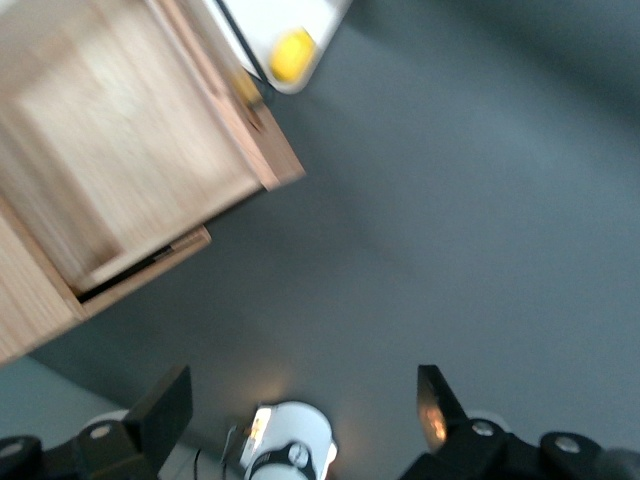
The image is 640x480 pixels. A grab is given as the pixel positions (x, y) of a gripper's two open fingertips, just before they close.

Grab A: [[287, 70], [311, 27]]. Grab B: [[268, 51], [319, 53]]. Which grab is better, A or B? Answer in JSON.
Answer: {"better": "B", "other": "finger_hits_object"}

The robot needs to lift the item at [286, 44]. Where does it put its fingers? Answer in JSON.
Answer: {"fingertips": [[274, 45], [313, 70]]}

